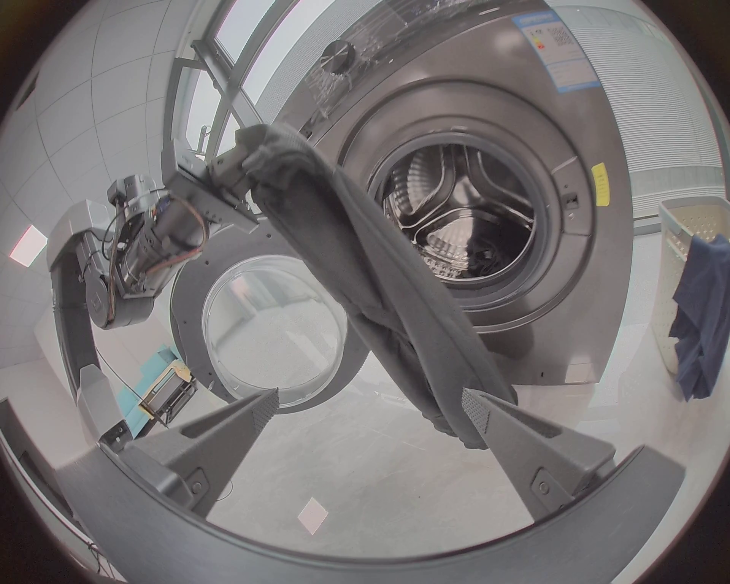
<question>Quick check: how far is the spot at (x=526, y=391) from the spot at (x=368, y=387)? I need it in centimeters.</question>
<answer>about 53.5 centimeters</answer>
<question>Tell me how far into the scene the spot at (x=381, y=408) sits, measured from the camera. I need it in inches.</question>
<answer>about 24.0 inches</answer>
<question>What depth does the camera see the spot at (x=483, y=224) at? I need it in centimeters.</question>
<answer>about 50.3 centimeters</answer>
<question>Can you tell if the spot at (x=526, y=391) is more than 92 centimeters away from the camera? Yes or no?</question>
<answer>no</answer>
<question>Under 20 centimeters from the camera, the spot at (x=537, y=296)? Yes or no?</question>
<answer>no</answer>
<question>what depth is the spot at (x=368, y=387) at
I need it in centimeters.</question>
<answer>about 72.1 centimeters</answer>
